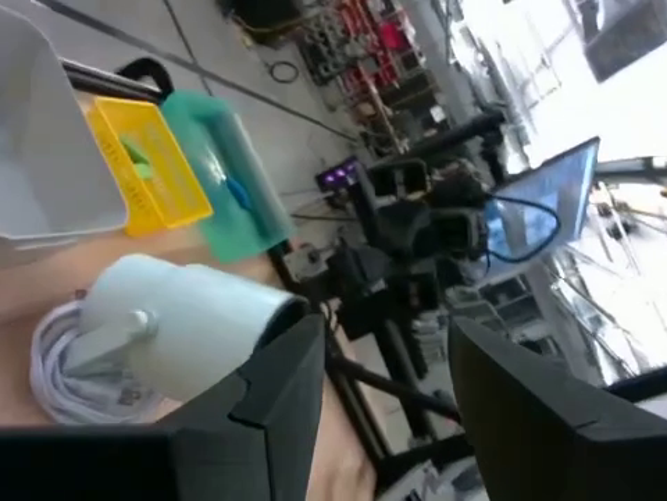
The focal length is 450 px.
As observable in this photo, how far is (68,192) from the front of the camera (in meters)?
0.429

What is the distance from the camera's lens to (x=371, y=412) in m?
0.820

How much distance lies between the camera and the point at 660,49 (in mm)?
3157

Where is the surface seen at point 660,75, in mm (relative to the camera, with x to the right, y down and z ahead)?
(2405, -1282, 3223)

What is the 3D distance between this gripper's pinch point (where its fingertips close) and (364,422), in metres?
0.737

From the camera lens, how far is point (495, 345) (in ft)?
0.281

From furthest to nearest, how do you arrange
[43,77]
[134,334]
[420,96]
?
1. [420,96]
2. [43,77]
3. [134,334]

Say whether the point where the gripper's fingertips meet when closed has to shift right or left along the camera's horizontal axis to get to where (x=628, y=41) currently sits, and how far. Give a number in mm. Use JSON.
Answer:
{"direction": "right", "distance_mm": 2198}

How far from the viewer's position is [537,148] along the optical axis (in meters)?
4.331

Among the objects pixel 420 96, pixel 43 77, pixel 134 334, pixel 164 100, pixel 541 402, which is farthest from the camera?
pixel 420 96

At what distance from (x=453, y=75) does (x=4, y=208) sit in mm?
3989

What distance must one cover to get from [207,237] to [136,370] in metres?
0.282

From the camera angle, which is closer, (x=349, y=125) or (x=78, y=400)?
(x=78, y=400)

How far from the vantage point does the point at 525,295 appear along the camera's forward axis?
417.5cm

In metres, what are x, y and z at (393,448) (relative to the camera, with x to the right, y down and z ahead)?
(0.114, 0.372, 0.836)

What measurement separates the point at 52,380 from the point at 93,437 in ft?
1.280

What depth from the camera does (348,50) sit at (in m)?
3.995

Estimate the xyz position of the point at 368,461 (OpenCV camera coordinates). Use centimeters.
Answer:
(6.1, 36.3, 76.8)

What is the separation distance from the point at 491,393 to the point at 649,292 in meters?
4.694

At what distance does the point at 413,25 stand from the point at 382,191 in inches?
151.43

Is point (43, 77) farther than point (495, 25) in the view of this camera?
No

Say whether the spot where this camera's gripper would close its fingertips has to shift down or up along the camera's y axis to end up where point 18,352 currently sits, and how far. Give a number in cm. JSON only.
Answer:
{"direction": "down", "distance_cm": 5.9}

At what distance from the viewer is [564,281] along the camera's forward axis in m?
4.170

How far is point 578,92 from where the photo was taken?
12.733 ft

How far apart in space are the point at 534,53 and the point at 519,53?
0.427ft

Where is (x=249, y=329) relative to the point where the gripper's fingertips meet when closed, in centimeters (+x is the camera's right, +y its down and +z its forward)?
(-7.4, 3.7, 21.9)

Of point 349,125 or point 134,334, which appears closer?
point 134,334
